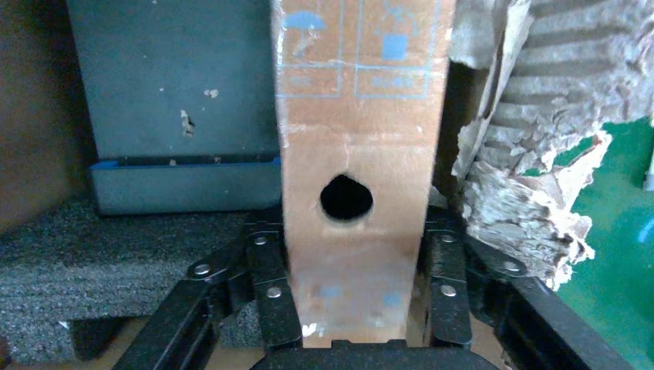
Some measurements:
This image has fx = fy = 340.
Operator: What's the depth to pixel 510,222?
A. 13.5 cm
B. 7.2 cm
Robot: A
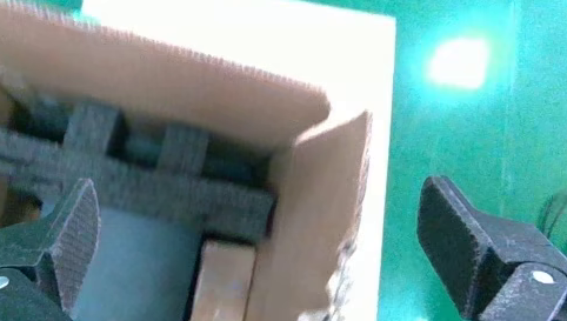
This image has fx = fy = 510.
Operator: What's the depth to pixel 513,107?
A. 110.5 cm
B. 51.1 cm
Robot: B
